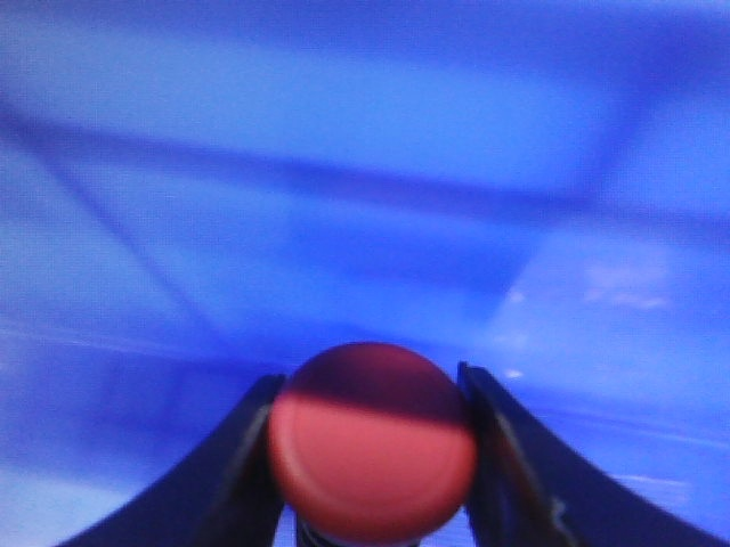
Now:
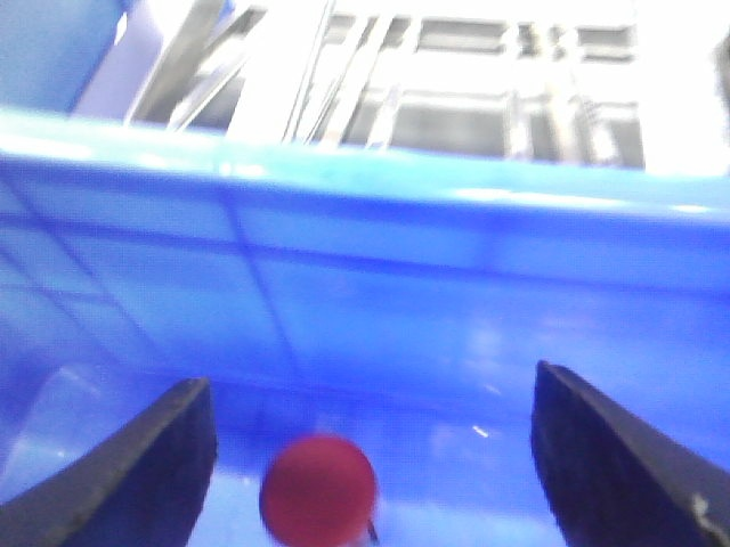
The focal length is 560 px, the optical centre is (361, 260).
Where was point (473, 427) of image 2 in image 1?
hidden
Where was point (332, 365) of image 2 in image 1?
[296, 338]
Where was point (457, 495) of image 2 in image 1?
hidden
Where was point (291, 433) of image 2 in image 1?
hidden
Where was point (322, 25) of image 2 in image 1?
out of view
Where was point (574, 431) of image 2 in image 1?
on the gripper
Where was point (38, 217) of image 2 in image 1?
out of view
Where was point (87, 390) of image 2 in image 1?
out of view
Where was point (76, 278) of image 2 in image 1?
out of view
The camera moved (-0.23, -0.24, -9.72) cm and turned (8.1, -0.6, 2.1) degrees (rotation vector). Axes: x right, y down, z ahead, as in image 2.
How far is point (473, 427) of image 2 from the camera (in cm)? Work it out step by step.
Same point in image 1: hidden, so can't triangulate
Depth by eye ≈ 27.0 cm
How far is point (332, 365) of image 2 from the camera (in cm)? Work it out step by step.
Same point in image 1: (296, 338)
Lens distortion: small
Without the rotation = (296, 338) rotated by (-8.1, 0.6, -2.1) degrees = (305, 423)
Shift in y = 423 − 365 = 58 px
Pixels from centre = 423 − 260 = 163 px
Depth = (focal length × move down − pixels from centre × move ahead) / shift = (560 × (-0.24) − 163 × (-9.72)) / 58 = (-134.4 − (-1584.36)) / 58 = 1449.96 / 58 = 25.0 cm
